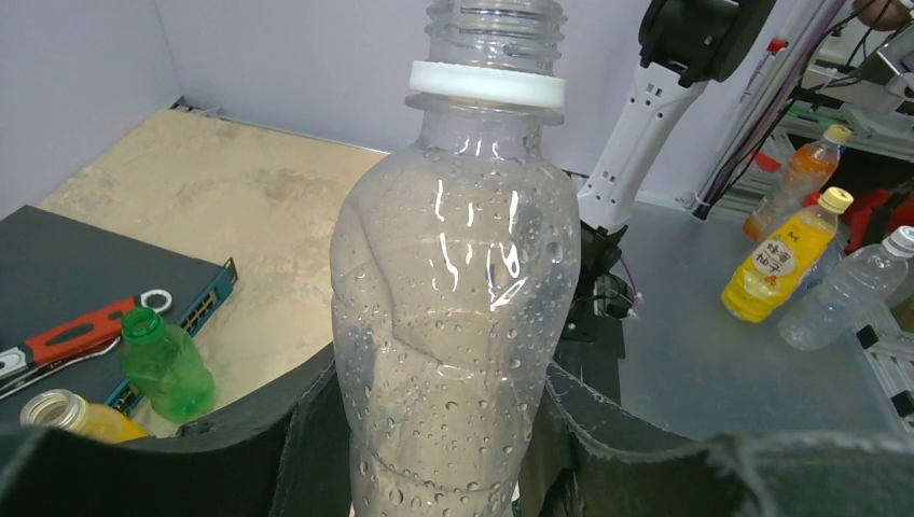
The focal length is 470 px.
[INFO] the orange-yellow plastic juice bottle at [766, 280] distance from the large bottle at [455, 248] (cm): 71.6
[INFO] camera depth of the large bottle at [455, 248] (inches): 3.3
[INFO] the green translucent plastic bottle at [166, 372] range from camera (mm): 427
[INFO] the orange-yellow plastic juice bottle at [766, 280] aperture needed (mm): 63
